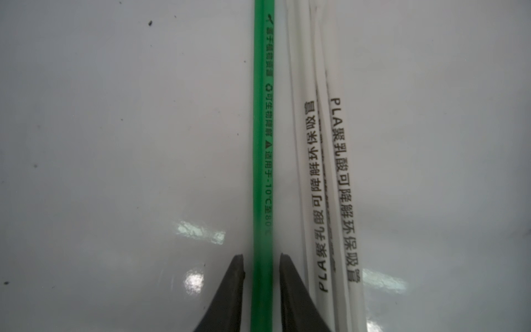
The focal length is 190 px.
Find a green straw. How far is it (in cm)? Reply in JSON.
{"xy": [263, 144], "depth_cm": 9.9}
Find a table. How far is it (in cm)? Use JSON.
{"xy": [115, 144], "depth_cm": 10.0}
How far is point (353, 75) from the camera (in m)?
0.106
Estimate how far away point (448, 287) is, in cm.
9.8
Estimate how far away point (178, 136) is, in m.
0.101
